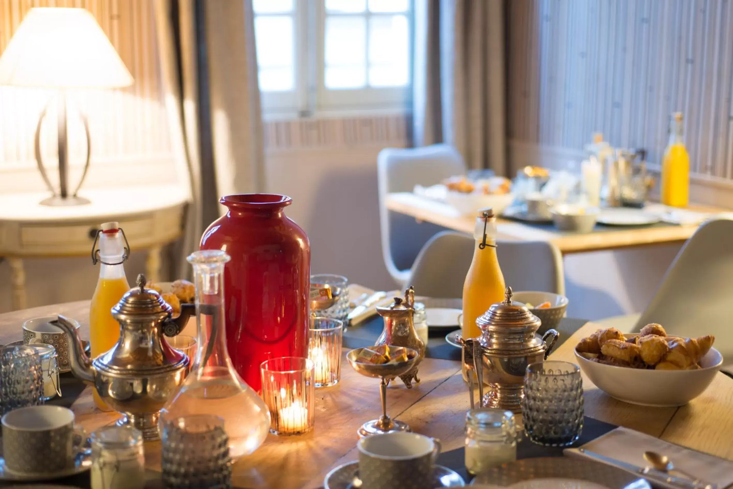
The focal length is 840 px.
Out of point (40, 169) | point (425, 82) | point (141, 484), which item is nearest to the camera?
point (141, 484)

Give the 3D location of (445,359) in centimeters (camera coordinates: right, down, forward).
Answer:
(14, 20, 146)

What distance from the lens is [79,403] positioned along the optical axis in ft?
4.06

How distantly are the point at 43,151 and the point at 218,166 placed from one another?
64cm

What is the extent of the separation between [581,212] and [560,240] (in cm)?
18

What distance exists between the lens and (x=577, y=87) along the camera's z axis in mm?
3492

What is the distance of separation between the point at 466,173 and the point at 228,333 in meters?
2.61

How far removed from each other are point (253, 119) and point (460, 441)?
2394 millimetres

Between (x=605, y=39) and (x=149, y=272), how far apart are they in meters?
1.97

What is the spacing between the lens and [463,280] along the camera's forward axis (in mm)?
2072

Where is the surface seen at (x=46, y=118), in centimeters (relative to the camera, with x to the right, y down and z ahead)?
(-119, -47, 311)

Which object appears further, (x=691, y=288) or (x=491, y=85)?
(x=491, y=85)

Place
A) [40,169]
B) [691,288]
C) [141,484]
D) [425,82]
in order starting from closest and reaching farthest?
[141,484] < [691,288] < [40,169] < [425,82]

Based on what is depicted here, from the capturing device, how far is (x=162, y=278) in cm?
334

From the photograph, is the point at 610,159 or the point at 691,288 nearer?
the point at 691,288

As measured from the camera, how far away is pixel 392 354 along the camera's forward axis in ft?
3.76

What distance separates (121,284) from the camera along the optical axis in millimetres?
1206

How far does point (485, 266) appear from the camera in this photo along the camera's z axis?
1.38 meters

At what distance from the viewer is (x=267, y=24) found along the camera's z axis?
11.9ft

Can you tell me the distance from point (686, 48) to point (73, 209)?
216 cm

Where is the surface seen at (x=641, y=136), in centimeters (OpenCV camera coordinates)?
(103, -41, 316)

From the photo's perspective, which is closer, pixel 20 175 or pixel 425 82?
pixel 20 175

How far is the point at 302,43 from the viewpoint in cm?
370
